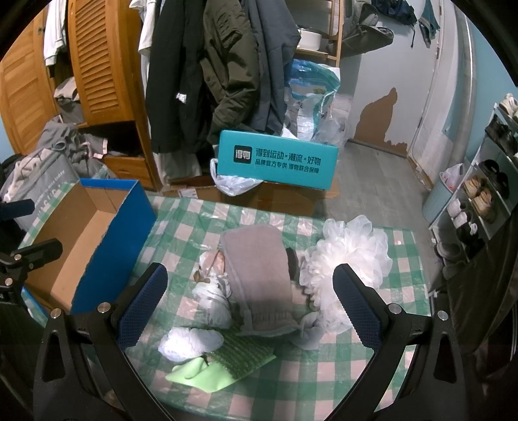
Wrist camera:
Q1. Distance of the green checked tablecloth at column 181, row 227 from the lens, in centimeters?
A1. 38.8 cm

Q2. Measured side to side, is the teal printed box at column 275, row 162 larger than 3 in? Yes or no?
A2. Yes

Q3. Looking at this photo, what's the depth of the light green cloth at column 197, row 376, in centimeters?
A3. 18.9 cm

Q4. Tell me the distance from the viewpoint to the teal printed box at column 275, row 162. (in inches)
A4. 21.8 in

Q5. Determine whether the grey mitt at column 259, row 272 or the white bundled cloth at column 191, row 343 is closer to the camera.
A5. The white bundled cloth

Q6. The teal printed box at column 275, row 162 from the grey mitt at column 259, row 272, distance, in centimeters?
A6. 35.1 cm

